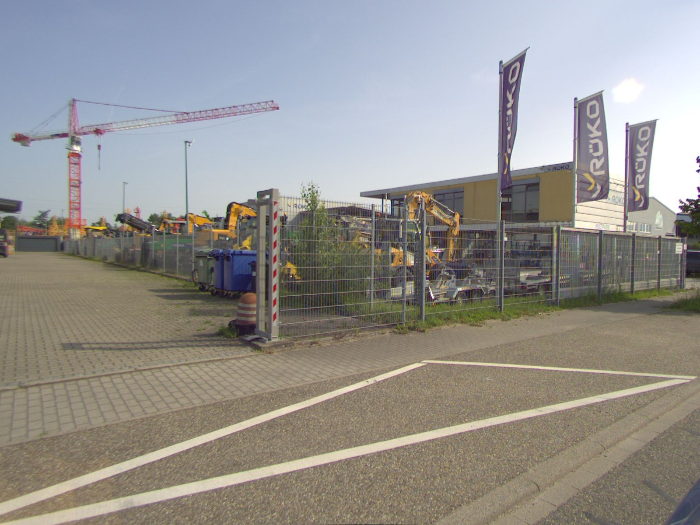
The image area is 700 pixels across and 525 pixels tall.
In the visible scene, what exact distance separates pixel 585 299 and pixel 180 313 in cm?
1041

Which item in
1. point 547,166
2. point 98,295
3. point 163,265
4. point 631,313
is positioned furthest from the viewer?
point 547,166

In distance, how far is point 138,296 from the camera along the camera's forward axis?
12.3 metres

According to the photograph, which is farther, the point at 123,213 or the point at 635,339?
the point at 123,213

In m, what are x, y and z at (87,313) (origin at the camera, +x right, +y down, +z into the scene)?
(-5.30, 1.00, 9.08)

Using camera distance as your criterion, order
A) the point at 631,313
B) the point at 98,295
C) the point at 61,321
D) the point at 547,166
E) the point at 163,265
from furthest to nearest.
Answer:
the point at 547,166, the point at 163,265, the point at 98,295, the point at 631,313, the point at 61,321

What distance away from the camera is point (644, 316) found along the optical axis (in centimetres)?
965

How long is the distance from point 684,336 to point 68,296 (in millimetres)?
14274

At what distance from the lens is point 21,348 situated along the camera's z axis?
5.92 m

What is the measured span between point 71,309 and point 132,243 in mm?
21728

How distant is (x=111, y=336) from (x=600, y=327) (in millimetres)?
8559

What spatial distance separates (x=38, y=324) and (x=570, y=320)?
33.2ft

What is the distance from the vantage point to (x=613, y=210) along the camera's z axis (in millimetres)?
34891

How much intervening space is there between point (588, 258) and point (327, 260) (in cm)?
779

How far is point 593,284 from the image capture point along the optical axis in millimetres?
12247

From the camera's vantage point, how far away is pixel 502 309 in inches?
376

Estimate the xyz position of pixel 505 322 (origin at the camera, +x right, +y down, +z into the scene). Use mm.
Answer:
(3102, 1143, 8497)

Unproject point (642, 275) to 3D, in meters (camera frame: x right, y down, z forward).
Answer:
(10.49, 0.46, 15.07)

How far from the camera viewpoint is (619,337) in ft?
23.8

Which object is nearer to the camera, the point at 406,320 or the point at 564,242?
the point at 406,320

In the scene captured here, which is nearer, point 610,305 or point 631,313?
point 631,313

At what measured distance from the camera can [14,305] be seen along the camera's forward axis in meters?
10.2

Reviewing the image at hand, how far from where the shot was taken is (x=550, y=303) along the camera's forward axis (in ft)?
37.2
